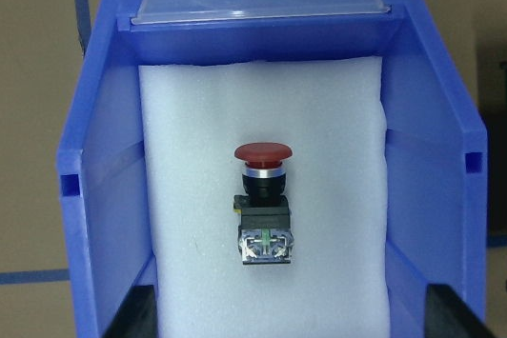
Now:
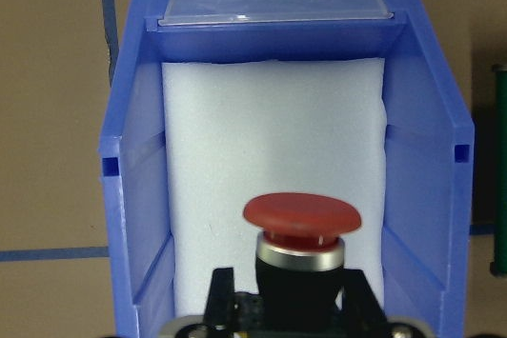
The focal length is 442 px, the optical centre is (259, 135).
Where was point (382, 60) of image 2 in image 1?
[380, 59]
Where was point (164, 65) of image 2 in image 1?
[141, 68]
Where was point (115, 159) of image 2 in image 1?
[76, 176]
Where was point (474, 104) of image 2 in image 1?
[480, 105]
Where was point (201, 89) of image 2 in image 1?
[182, 94]
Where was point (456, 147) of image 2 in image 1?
[467, 154]
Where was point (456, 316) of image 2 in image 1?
out of view
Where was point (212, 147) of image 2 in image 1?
[196, 157]
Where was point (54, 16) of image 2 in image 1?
[22, 18]
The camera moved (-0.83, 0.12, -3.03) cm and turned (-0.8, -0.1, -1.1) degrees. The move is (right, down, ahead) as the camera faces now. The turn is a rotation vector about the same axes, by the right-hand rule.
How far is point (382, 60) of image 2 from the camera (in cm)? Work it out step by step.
In image 1: (380, 59)
Lens distortion: small
Without the rotation = (380, 59) rotated by (0.8, 0.1, 1.1) degrees = (383, 55)
Parallax in y = 55 - 60 = -5 px, too small to triangulate
Depth: about 34.1 cm
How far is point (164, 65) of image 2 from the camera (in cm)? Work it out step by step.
In image 1: (141, 68)
Lens distortion: small
Without the rotation = (141, 68) rotated by (0.8, 0.1, 1.1) degrees = (143, 59)
Parallax in x = 143 - 164 = -21 px
Pixels from centre = 143 - 259 = -116 px
Depth = (focal length * move right - pixels from centre * move ahead) / parallax = (442 * (-0.83) - (-116) * (-3.03)) / (-21) = (-366.86 - 351.48) / (-21) = -718.34 / (-21) = 34.2 cm
